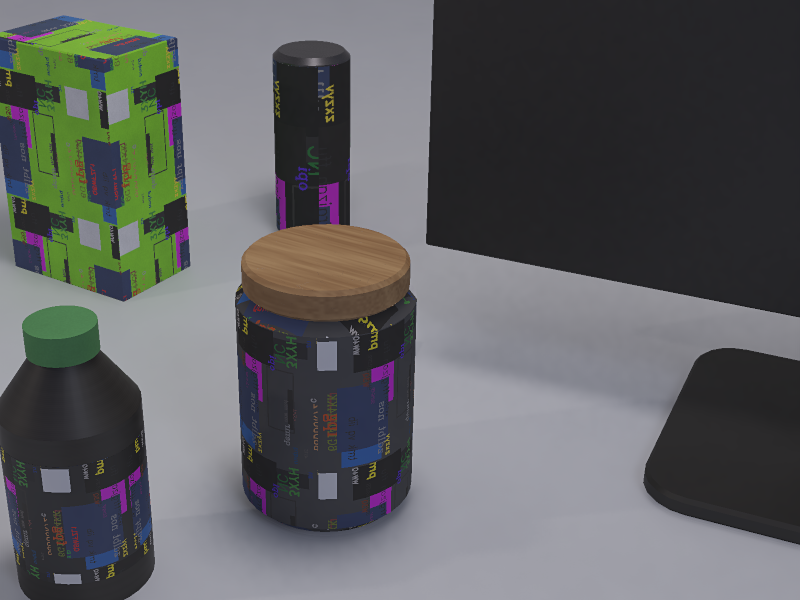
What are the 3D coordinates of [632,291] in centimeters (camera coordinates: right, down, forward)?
(15.4, -0.6, 83.8)

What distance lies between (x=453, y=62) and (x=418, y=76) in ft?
2.065

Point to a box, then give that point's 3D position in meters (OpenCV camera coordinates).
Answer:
(94, 154), at (-0.187, -0.089, 0.771)

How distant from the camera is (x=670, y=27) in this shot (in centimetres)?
60.2

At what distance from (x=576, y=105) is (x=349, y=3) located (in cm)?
96.3

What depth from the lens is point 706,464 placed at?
63.7cm

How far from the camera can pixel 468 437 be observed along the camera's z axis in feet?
2.211

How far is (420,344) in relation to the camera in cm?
76.6

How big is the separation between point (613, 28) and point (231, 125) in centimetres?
57.3

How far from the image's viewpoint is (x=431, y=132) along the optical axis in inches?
26.63

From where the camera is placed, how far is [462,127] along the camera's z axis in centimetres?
66.8

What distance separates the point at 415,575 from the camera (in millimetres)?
570

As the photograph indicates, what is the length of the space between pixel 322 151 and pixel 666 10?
323mm

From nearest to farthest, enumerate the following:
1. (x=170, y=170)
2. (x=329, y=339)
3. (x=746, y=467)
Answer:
(x=329, y=339), (x=746, y=467), (x=170, y=170)

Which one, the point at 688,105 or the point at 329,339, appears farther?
the point at 688,105

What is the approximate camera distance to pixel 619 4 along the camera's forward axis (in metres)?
0.608

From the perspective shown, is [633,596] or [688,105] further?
[688,105]

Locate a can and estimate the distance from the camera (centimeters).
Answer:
(312, 133), 85.8 centimeters

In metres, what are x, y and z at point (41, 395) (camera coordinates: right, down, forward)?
(-0.144, 0.038, 0.508)
